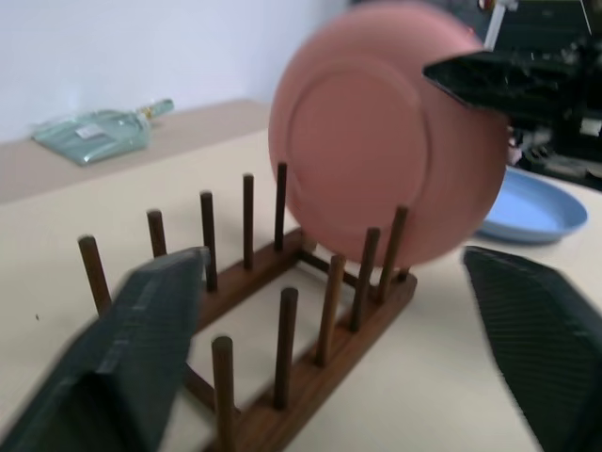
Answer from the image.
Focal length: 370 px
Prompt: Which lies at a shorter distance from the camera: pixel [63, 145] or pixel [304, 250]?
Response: pixel [304, 250]

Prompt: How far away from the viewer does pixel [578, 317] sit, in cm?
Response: 6.4

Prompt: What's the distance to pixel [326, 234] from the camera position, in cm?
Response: 29.6

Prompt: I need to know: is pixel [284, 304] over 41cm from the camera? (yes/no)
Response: no

